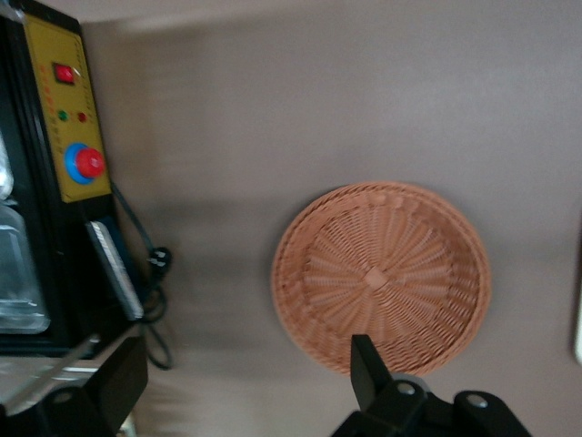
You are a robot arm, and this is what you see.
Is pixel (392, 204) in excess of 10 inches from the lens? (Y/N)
Y.
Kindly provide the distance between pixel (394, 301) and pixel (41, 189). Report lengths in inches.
19.6 inches.
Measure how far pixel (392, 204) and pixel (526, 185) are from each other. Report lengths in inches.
7.1 inches.
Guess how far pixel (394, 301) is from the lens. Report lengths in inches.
20.6 inches.
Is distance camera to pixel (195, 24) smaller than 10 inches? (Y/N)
N.
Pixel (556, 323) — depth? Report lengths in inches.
20.1 inches.
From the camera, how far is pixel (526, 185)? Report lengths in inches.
18.7 inches.
